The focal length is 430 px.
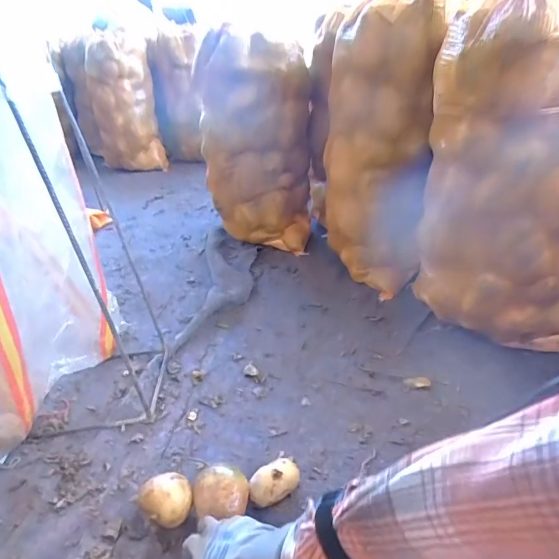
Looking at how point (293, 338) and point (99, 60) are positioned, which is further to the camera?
point (99, 60)

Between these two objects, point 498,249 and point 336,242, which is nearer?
point 498,249

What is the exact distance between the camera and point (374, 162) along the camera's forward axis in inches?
37.51

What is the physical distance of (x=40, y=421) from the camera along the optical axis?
0.76m

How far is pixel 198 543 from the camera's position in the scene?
1.596ft

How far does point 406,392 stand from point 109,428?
0.51m

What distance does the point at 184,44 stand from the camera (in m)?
2.02

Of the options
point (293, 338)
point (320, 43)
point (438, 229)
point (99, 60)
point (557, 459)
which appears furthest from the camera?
point (99, 60)

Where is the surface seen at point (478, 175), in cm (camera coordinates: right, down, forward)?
(33.1, -17.2, 72.1)

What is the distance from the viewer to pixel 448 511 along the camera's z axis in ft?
0.97

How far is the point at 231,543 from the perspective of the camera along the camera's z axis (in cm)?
45.4

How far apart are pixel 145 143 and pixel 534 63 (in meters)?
1.88

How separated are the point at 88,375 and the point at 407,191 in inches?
30.89

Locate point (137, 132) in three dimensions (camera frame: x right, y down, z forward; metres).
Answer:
(-0.698, -0.721, 2.134)

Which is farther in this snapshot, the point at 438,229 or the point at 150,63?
the point at 150,63

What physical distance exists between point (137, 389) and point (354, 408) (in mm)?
385

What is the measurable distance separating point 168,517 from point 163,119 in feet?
6.90

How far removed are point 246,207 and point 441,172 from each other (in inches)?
24.10

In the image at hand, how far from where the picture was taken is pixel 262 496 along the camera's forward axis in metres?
0.58

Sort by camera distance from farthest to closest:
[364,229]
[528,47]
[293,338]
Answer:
[364,229], [293,338], [528,47]

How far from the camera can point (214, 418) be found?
73.0 cm

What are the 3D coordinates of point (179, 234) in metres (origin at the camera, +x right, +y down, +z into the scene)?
(-0.337, -0.152, 1.466)

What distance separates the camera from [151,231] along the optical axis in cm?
151.5
